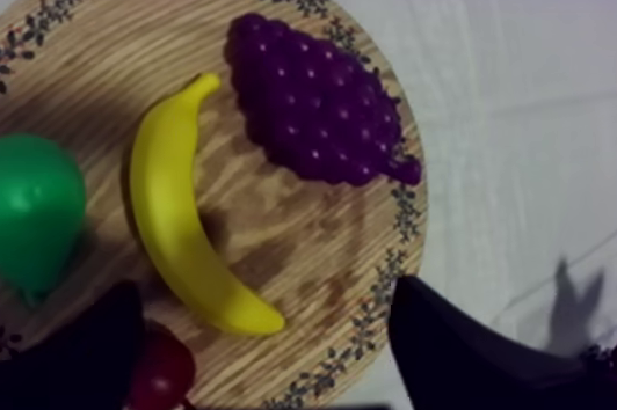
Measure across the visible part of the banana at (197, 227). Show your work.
True size ≈ 13.8 cm
Edges: (163, 100), (226, 331)
Size in pixels = √((226 − 163)² + (331 − 100)²) = 239 px
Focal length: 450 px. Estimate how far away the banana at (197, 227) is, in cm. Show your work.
Depth = focal length × true size ÷ size in pixels = 450 × 13.8 ÷ 239 = 26.0 cm
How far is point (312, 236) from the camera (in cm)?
29.5
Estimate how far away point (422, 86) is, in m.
0.325
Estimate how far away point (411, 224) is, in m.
0.307
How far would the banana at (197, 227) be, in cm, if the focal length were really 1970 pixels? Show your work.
Depth = focal length × true size ÷ size in pixels = 1970 × 13.8 ÷ 239 = 113.7 cm
